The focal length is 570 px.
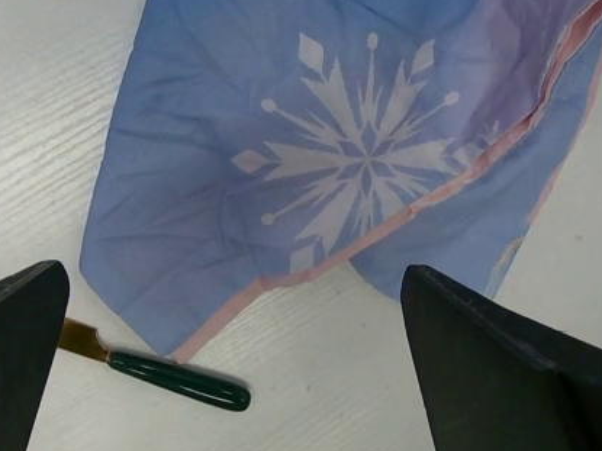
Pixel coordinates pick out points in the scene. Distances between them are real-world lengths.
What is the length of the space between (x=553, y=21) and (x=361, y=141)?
0.136 meters

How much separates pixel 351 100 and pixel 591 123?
0.154 m

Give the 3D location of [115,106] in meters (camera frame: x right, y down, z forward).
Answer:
(-0.097, -0.062, 0.287)

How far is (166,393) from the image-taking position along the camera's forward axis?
315 millimetres

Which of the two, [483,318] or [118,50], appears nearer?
[483,318]

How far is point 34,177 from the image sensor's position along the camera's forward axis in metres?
0.282

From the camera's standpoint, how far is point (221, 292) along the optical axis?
12.32 inches

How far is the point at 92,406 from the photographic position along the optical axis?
1.006 ft

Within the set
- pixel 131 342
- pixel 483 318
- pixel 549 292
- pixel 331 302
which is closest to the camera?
pixel 483 318

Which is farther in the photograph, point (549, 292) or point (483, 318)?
point (549, 292)

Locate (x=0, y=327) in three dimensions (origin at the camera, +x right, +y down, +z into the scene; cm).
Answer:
(-5.9, 2.0, 10.8)

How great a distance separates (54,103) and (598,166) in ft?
1.050

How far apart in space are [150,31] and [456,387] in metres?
0.242

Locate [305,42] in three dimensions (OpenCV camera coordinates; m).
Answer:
(0.002, -0.099, 0.306)

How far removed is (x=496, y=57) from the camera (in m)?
0.333

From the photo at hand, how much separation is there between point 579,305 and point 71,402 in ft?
1.019

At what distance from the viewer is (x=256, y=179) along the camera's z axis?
0.309m

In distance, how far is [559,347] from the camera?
3.66 inches

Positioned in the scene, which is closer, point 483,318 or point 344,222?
point 483,318

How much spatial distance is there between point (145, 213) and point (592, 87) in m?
0.275

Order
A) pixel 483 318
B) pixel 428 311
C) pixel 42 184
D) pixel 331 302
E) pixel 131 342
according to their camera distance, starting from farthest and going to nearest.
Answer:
pixel 331 302 → pixel 131 342 → pixel 42 184 → pixel 428 311 → pixel 483 318

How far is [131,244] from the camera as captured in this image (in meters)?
0.298

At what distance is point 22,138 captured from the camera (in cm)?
27.8
